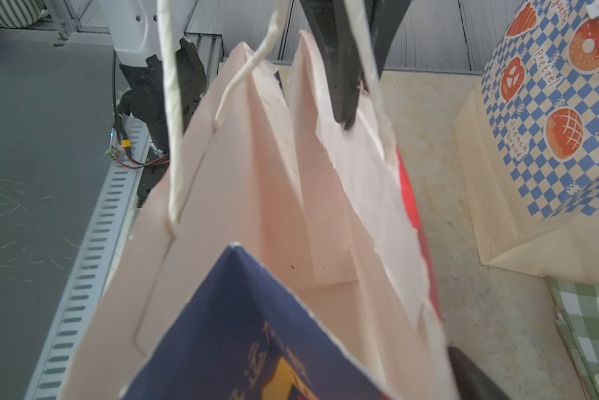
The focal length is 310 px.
The blue checked bag at (589, 145), relative to the gripper: left side or right side?
A) left
B) right
B)
How far ahead of the fingertips, along the approach axis, is the blue checked bag at (589, 145)?
A) 19.9 cm
B) 9.8 cm
A)
